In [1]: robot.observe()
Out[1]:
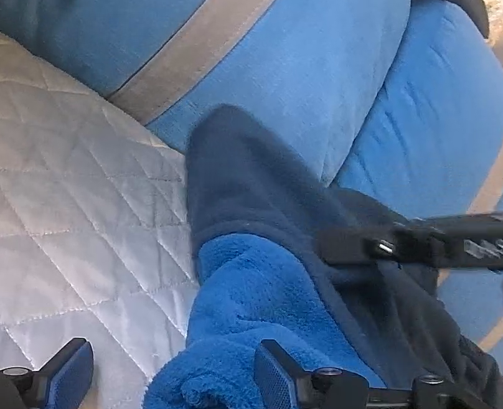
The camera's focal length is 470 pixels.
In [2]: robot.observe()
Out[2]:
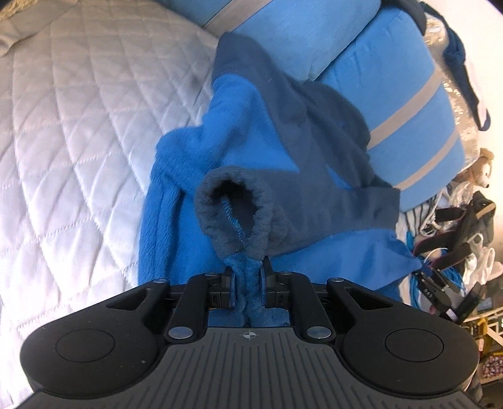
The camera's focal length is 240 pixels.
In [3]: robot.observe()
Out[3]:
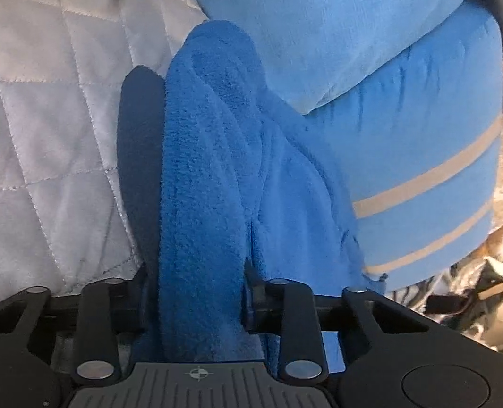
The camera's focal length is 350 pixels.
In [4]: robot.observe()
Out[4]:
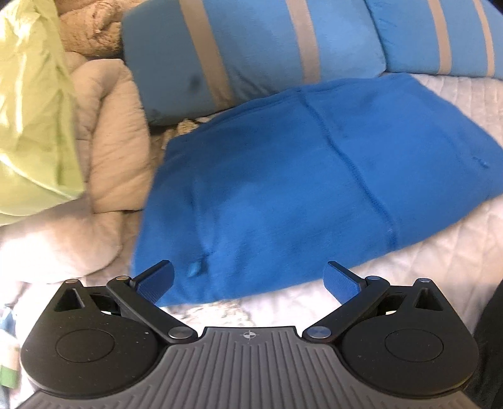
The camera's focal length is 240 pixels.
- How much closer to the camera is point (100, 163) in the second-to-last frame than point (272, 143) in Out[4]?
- 14.4 cm
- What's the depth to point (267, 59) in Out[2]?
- 22.7 cm
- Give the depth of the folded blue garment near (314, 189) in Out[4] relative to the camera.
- 21.2 cm
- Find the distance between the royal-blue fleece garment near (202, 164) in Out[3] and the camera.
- 12.6 cm
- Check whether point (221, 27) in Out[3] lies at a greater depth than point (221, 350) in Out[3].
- yes
